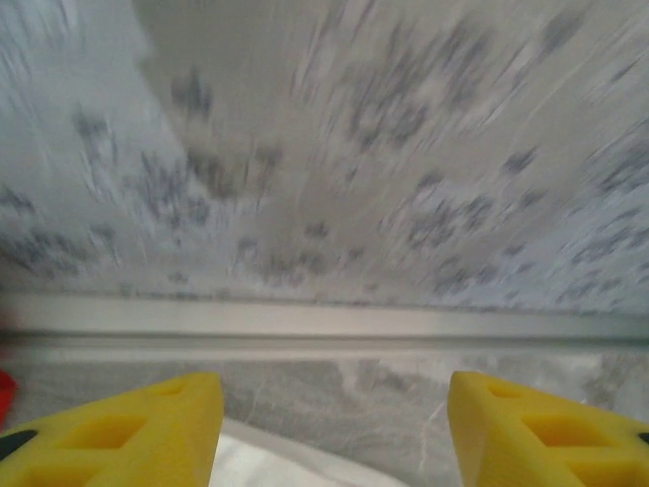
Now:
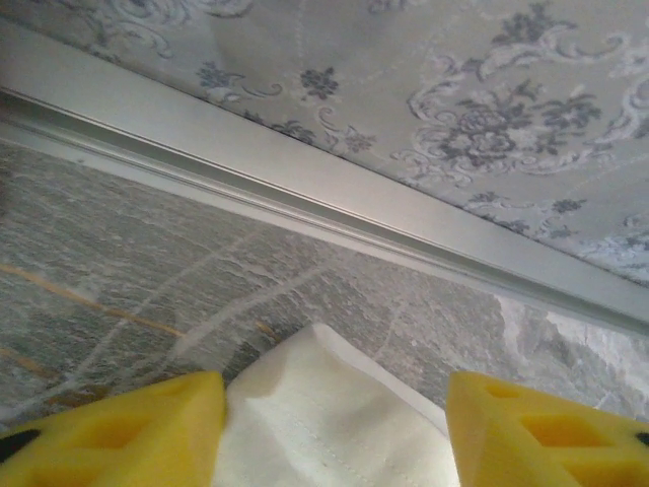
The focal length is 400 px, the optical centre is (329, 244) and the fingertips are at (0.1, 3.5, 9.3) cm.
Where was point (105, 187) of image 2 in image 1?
[83, 369]
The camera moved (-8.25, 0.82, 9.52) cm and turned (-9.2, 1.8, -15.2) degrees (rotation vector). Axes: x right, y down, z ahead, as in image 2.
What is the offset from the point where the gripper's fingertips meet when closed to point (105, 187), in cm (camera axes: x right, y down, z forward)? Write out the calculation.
In image 1: (83, 369)
Lens distortion: too large to triangulate
Estimated depth: about 9.8 cm
Right of the camera = (x - centre x) * depth / focal length = (105 - 329) * 9.8 / 400 = -5.5 cm
Down from the camera = (y - centre y) * depth / focal length = (187 - 244) * 9.8 / 400 = -1.4 cm
From the fingertips = (right, down, depth) - fingertips = (-5.5, -1.4, 9.8) - (0.1, 3.5, 9.3) = (-5.6, -4.9, 0.5) cm
Is that point where the fingertips would close? no
